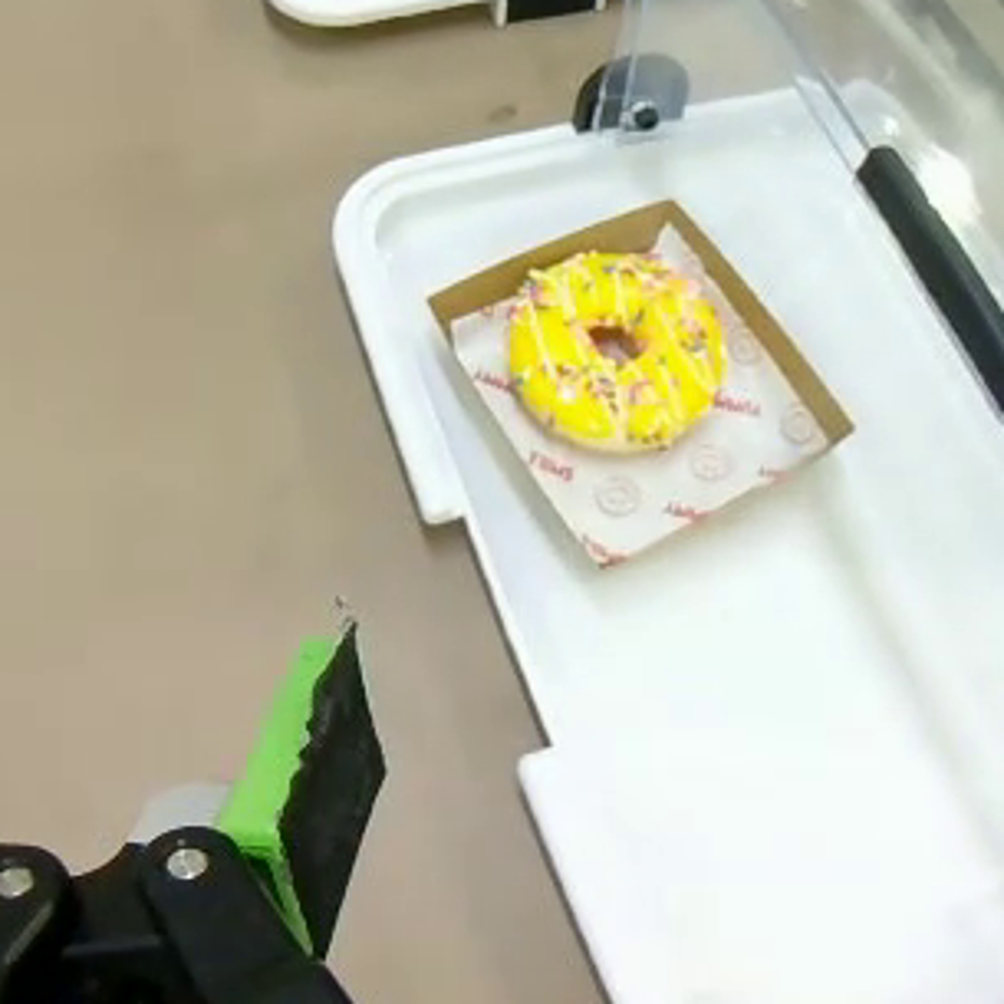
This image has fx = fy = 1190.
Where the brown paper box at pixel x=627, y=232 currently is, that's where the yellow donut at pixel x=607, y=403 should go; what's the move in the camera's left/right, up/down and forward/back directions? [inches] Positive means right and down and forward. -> 0.2, -2.9, 2.1
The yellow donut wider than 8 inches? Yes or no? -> no
